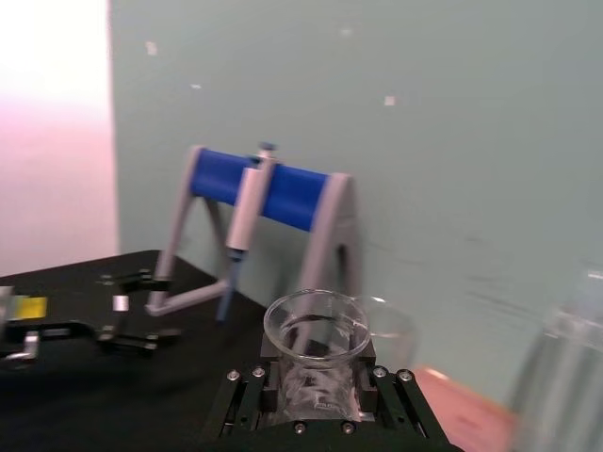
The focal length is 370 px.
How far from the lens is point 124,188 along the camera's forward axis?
39.77 inches

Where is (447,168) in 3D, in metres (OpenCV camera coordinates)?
(0.166, -0.065, 0.414)

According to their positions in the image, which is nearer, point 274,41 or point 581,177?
point 581,177

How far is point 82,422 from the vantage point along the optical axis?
0.384 meters

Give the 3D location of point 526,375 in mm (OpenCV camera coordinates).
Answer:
(240, 158, 388)

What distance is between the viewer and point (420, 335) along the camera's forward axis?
0.467 m

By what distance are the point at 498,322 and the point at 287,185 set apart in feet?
0.929

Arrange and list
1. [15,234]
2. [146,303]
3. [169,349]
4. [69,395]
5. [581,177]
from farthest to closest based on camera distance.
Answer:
[15,234], [146,303], [169,349], [69,395], [581,177]

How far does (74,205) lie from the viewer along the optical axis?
986 millimetres

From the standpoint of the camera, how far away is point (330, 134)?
20.38 inches

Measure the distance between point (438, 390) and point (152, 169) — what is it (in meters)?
0.764

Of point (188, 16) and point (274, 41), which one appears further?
point (188, 16)

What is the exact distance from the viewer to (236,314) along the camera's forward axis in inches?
24.74

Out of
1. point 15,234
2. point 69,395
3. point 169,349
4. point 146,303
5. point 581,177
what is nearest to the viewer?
point 581,177

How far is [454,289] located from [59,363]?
495 millimetres

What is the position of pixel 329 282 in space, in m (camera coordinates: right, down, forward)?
(0.045, 0.085, 0.557)

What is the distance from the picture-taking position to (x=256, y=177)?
1.490 feet

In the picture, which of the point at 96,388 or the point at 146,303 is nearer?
the point at 96,388

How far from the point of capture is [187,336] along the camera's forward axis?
552mm

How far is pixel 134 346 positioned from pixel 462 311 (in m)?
0.356

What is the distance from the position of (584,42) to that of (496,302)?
10.11 inches

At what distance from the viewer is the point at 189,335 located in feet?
1.821

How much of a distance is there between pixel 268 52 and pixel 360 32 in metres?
0.171
